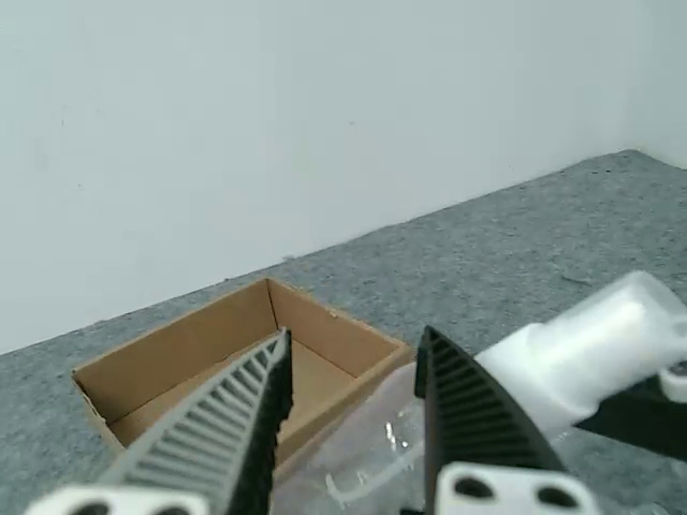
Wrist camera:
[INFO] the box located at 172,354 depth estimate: 43.7 cm.
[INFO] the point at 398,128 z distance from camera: 61.6 cm.
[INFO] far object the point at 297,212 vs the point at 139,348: The point at 297,212.
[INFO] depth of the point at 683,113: 69.5 cm.
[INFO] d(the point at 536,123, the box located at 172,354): 58.8 cm.
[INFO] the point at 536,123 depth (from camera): 70.8 cm.
